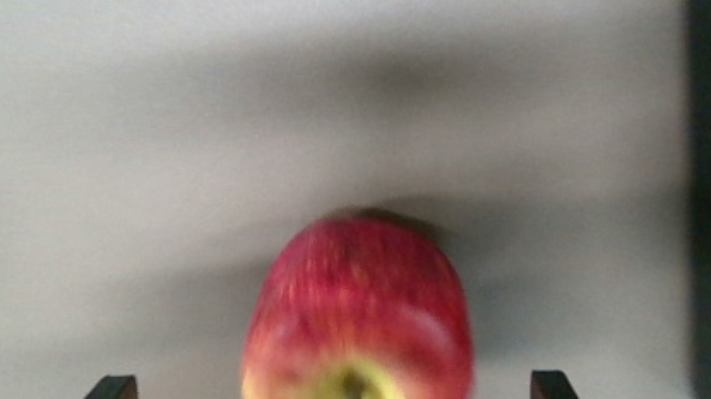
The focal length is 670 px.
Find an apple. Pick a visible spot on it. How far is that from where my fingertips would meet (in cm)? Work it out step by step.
Where the fingertips would meet: at (338, 388), depth ≈ 16.4 cm
Apple: at (360, 350), depth ≈ 17.1 cm
Ahead = object depth - fingertip depth = 17.1 - 16.4 = 0.7 cm
Right of the fingertips ≈ 0.5 cm
Down from the fingertips ≈ -0.7 cm
Distance = √(ahead² + right² + down²) = √(0.7² + 0.5² + (-0.7)²) = 1.1 cm
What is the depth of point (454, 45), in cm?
21.0
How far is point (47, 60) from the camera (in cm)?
20.9
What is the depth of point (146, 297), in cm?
23.5
